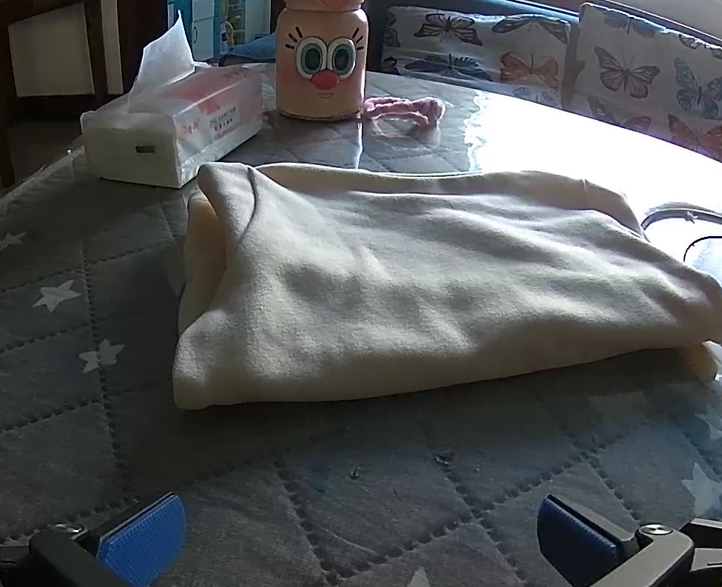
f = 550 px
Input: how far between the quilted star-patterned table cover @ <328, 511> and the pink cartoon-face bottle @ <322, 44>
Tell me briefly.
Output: 386 millimeters
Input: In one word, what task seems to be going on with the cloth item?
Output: Folding
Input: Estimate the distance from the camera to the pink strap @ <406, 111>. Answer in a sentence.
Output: It's 473 millimeters away.
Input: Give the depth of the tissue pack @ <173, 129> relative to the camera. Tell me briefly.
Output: Looks like 329 millimeters.
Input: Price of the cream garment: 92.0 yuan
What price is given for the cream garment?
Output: 92.0 yuan
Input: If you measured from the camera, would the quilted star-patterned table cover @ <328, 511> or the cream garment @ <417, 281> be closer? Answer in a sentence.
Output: It looks like the quilted star-patterned table cover is nearer.
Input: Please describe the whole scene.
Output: A cream piece of clothing lies on a table with a grey quilted, star-patterned cover. Behind it are a pack of tissues, a pink container with a cartoon face and a fuzzy pink band, with butterfly-print cushions in the background. Two gripper jaws with blue pads show at the bottom edge.
